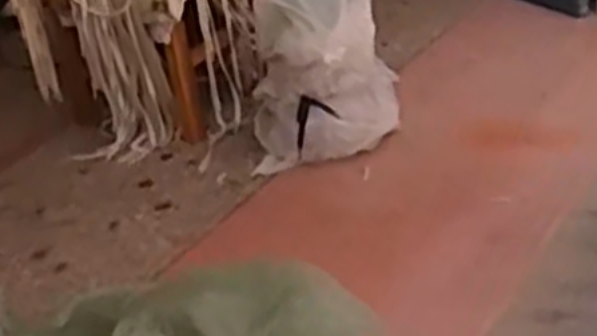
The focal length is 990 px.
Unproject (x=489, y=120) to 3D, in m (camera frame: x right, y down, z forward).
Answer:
(0.364, -0.090, 1.872)

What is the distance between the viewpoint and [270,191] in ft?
5.518

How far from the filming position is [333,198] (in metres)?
1.617

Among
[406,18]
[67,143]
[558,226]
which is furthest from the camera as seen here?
[406,18]

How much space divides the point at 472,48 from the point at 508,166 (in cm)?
61.0

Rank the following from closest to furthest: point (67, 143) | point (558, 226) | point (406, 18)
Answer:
point (558, 226)
point (67, 143)
point (406, 18)

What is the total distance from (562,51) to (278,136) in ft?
2.498

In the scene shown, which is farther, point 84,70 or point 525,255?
point 84,70

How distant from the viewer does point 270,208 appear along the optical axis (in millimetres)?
1617

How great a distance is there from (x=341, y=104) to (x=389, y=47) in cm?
53.9

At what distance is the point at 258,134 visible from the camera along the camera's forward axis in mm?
1792

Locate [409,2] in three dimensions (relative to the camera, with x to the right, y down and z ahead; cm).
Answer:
(28.1, -42.2, 249.2)

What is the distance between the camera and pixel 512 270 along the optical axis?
1408mm

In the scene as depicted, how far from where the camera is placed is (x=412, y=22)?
2365 mm

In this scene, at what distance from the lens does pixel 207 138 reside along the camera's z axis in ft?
6.193

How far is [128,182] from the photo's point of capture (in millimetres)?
1817

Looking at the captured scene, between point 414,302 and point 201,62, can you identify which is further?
point 201,62

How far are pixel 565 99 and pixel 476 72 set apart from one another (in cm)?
24.2

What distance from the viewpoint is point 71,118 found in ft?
6.737

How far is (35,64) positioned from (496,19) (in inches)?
42.44

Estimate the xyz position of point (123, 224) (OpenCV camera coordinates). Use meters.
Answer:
(-0.299, 0.097, 1.688)

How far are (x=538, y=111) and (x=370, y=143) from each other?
0.373m

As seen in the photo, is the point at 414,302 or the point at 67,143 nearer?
the point at 414,302
